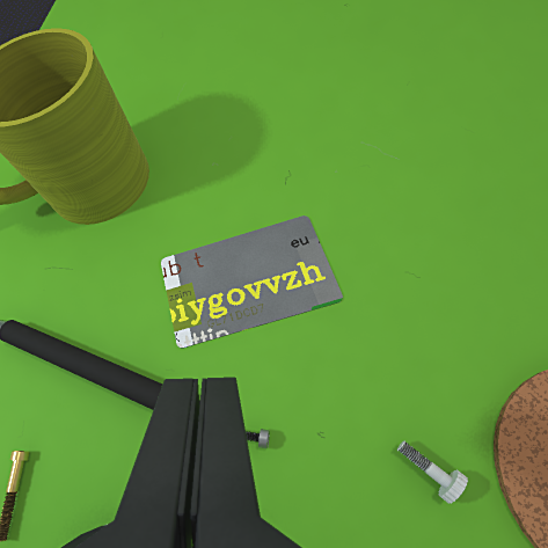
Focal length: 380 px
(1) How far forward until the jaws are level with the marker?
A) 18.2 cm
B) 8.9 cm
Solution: B) 8.9 cm
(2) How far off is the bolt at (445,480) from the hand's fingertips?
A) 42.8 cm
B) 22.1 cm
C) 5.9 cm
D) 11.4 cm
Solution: D) 11.4 cm
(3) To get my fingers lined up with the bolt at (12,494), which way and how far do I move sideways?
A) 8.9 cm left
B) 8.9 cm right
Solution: A) 8.9 cm left
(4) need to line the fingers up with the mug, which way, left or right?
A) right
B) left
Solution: B) left
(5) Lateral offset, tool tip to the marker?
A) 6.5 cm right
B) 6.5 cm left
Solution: B) 6.5 cm left
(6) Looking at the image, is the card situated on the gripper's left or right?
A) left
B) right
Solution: B) right
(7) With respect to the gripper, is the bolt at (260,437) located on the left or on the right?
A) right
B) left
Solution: A) right
